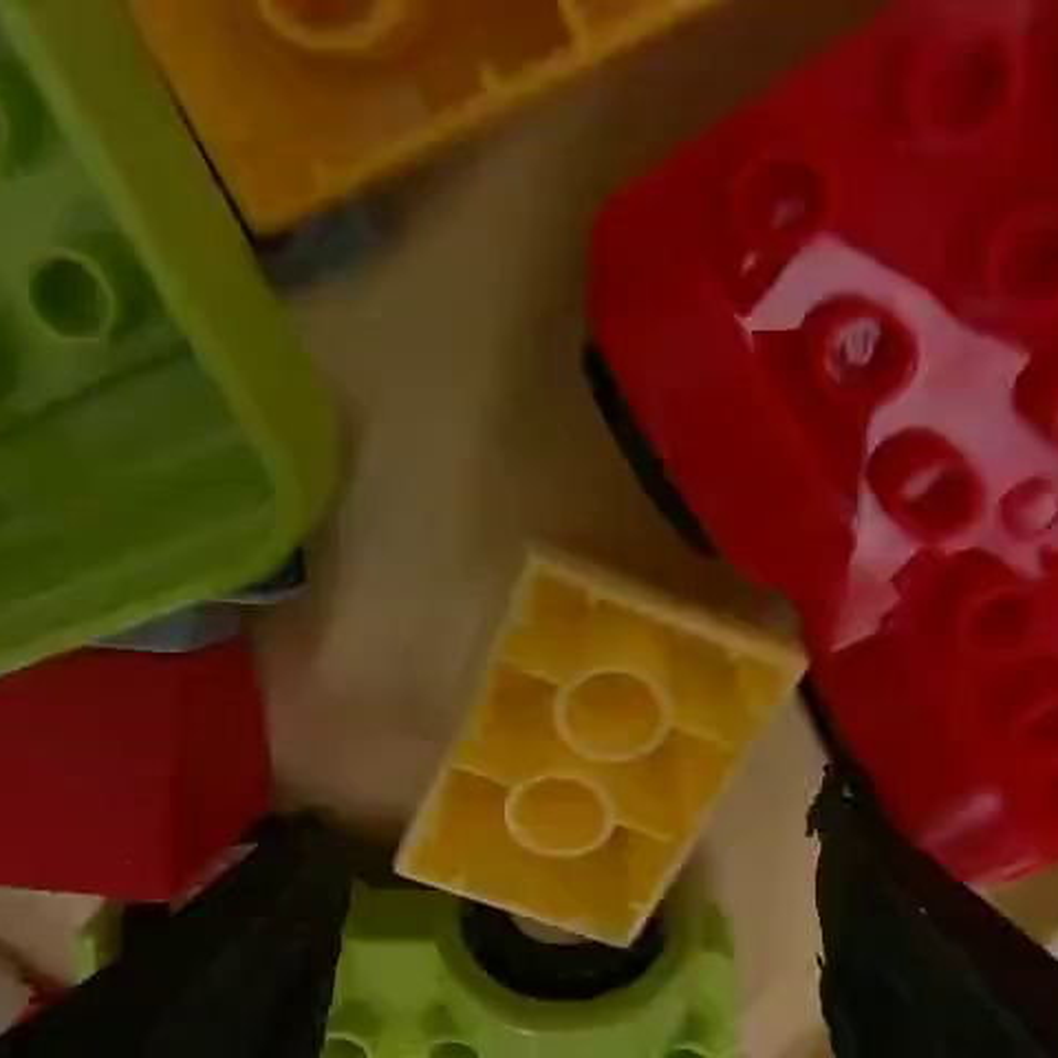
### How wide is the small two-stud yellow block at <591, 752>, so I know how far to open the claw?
2.8 cm

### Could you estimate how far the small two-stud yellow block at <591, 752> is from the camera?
8.8 cm

